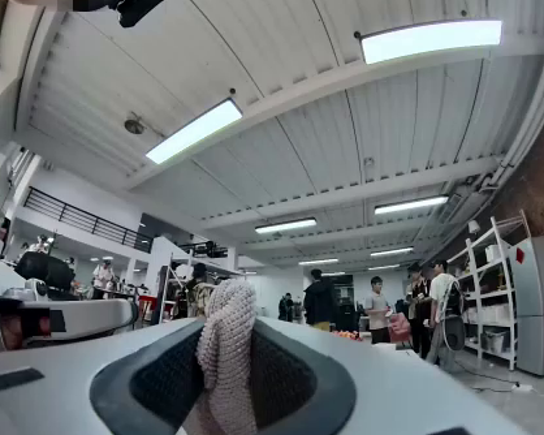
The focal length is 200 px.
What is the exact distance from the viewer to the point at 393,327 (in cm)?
436.9

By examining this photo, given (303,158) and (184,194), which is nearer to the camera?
(303,158)

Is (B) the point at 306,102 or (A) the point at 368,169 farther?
(A) the point at 368,169

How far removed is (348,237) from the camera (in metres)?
5.065

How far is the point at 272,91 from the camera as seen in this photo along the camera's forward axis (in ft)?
5.670

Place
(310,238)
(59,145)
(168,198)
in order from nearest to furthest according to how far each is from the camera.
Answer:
(59,145) < (168,198) < (310,238)

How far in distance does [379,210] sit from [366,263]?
3.683m

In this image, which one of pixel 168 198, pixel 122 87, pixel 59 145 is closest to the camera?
pixel 122 87

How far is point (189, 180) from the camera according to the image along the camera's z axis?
2986 mm

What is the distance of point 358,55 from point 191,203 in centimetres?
351.4

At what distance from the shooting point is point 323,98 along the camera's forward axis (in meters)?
1.818

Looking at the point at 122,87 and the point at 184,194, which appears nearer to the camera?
the point at 122,87

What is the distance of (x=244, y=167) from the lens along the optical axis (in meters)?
2.768

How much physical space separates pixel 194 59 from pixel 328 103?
1.350 m

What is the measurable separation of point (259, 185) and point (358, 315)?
3240 mm

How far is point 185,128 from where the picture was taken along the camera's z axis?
1587 millimetres

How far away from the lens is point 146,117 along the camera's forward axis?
1812mm

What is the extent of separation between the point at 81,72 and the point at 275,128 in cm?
219.0

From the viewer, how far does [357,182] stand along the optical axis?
317.2cm

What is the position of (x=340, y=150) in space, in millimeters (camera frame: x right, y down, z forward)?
(903, -859, 2501)

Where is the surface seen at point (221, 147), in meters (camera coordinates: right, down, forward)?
(-0.621, -0.906, 2.388)

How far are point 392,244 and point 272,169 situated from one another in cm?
504.9

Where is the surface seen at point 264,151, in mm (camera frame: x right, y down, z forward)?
(-76, -857, 2506)
